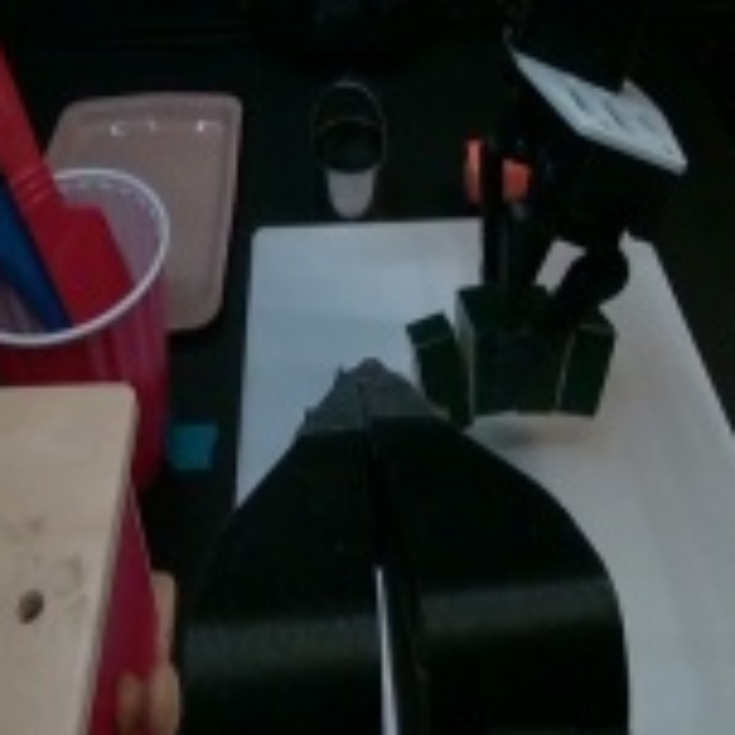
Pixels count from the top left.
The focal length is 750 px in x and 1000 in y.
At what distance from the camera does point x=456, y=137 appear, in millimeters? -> 526mm
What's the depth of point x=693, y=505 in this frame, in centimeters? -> 34.3cm
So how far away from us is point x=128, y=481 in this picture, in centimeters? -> 23.6cm
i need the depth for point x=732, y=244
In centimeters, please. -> 45.2cm
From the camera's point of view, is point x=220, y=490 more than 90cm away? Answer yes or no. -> no
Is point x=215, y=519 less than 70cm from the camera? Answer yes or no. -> yes
